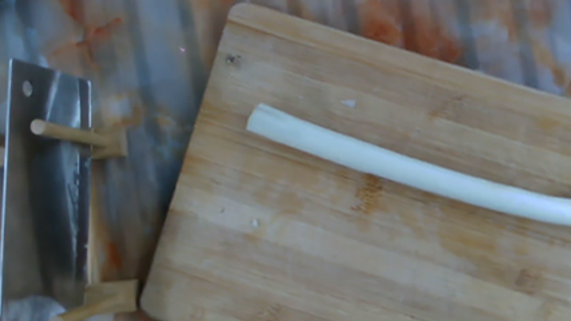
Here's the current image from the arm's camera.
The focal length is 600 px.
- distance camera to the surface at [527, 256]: 16in.
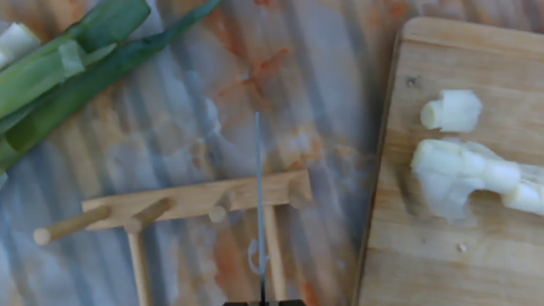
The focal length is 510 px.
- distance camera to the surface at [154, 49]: 14in.
